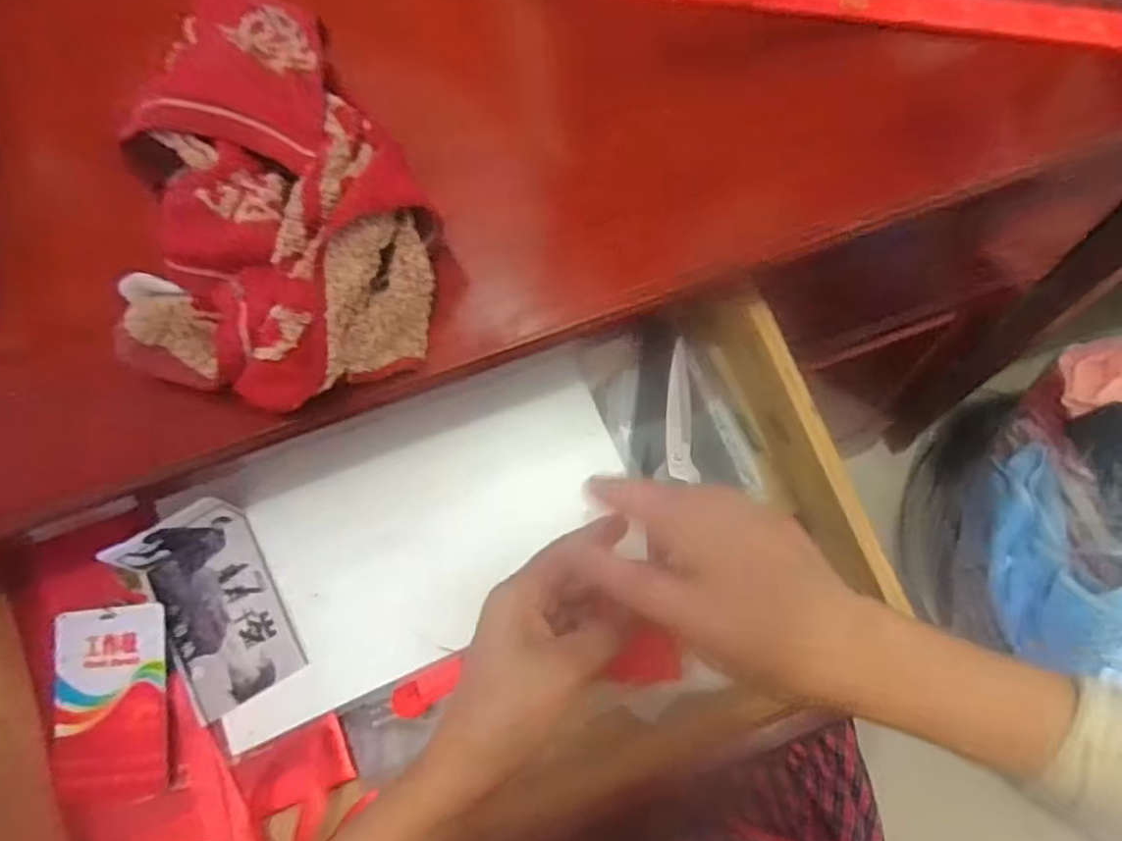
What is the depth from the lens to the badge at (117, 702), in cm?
43.0
